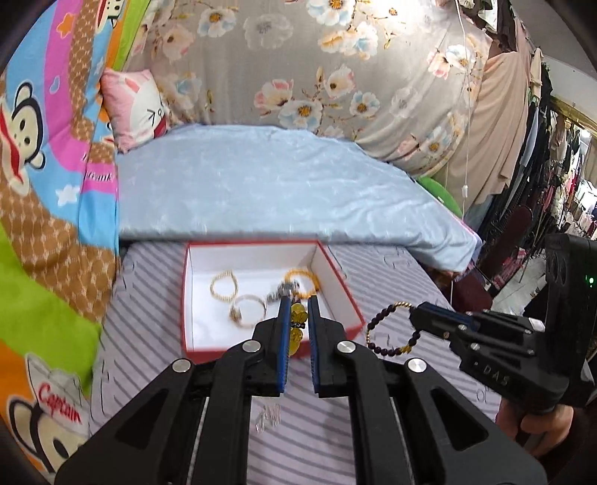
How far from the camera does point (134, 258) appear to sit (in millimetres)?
345

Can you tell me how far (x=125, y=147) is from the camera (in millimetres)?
599

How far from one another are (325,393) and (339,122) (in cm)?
126.7

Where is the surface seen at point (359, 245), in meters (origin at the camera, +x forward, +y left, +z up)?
(0.537, -0.147, -0.007)

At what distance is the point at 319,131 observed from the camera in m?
1.134

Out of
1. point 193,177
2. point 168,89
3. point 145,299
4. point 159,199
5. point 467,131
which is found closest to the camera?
point 145,299

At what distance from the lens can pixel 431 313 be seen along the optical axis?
0.153m

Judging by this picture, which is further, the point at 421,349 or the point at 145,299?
the point at 421,349

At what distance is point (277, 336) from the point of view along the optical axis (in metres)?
0.085

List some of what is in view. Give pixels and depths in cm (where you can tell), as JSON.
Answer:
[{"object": "cream bead bracelet", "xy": [224, 288]}, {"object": "orange bracelet", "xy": [303, 285]}, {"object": "striped bed sheet", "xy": [439, 387], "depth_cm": 5.0}, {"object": "box", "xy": [345, 299], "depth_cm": 32.6}, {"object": "yellow bead bracelet", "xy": [297, 328]}, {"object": "charm", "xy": [248, 310], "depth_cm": 33.5}]

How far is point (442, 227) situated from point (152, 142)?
1148mm

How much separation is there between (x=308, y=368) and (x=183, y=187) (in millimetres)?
477

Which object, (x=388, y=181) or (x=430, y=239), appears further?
(x=388, y=181)

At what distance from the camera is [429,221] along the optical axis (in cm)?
72.0

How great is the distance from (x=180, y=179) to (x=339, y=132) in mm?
932

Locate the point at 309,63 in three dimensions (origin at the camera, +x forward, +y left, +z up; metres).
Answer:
(0.830, -0.049, 0.829)

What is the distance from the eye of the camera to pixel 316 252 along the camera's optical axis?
0.414 metres

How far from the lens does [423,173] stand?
121.2 cm
